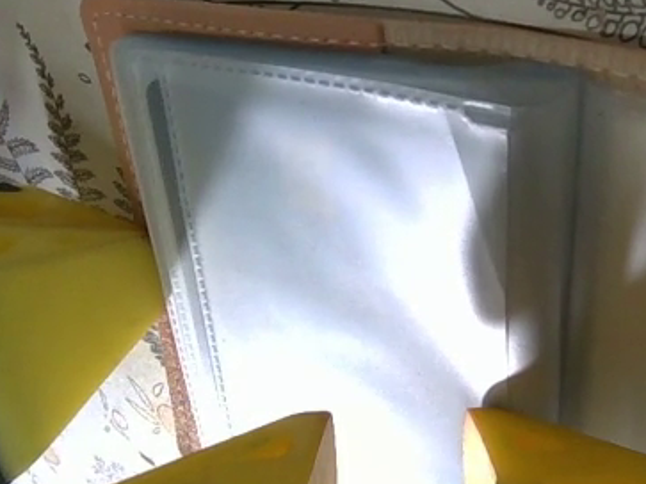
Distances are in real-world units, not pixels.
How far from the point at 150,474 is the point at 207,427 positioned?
80 mm

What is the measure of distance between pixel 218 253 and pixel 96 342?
0.086 ft

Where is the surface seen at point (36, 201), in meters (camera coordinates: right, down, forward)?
(-0.055, -0.008, 0.141)

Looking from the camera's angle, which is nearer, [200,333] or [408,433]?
[408,433]

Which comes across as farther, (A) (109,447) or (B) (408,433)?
(A) (109,447)

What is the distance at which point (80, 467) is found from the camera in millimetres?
222

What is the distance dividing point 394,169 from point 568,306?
0.029 m

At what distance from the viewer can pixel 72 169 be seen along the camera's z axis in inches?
5.79

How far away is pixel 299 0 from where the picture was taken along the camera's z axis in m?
0.093

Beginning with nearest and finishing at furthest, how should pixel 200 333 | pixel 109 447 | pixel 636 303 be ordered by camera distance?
1. pixel 636 303
2. pixel 200 333
3. pixel 109 447

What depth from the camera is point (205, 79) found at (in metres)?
0.103

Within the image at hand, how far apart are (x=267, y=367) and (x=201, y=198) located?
0.034 m

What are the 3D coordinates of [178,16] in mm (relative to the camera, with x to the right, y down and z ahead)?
(-22, -34, 105)

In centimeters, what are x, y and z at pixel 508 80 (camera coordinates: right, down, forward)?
(2.1, -1.8, 7.5)

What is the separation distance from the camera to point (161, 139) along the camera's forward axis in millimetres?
115

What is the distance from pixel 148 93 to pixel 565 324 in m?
0.071

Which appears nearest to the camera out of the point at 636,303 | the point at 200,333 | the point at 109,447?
the point at 636,303

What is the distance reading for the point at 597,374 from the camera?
0.092m

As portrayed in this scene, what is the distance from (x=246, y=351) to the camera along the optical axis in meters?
0.133

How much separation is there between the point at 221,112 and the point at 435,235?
3.8cm

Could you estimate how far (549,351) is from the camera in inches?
3.62

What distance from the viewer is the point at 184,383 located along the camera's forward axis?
0.155 meters

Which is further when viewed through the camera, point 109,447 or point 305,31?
point 109,447
